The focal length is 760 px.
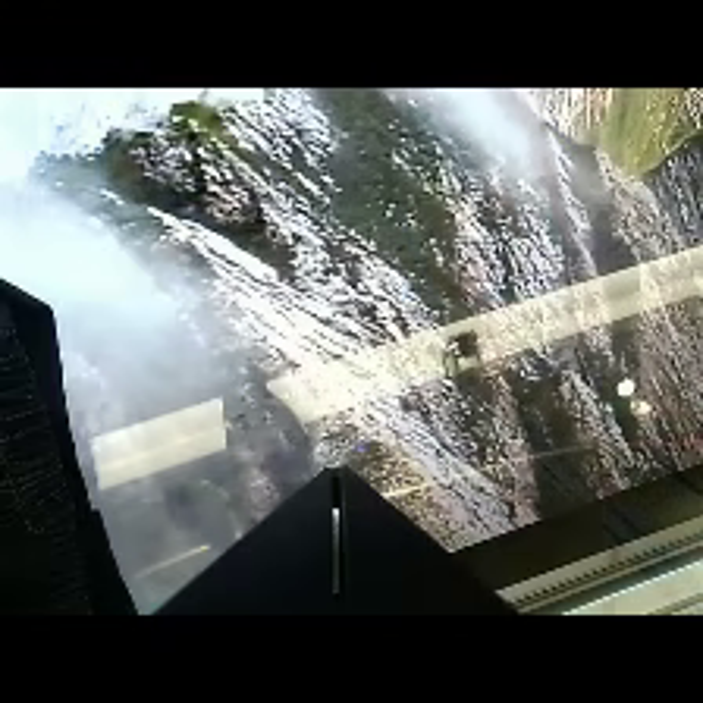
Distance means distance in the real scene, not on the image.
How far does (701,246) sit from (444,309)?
0.124 metres

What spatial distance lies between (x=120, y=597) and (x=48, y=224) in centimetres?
17.5

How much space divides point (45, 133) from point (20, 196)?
0.086 ft

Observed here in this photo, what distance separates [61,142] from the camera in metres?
0.287

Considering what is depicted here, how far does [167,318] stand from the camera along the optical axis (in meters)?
0.316

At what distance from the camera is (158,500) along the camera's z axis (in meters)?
0.344

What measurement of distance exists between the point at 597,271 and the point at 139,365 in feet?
0.679

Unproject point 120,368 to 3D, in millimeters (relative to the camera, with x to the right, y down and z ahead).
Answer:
(-88, 2, 321)

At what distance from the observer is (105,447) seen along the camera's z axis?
331 mm

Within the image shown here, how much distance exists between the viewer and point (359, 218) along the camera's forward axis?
31.3 centimetres

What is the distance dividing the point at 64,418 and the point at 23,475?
0.031 meters

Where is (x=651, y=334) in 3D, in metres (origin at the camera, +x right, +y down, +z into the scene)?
(0.153, -0.014, 0.357)

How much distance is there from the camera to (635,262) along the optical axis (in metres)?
0.339

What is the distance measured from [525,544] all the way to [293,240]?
20.1cm

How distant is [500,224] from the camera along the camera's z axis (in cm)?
32.4

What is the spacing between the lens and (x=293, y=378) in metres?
0.334

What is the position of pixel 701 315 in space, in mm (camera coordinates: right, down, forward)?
(177, -23, 358)

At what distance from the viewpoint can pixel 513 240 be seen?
0.327 meters
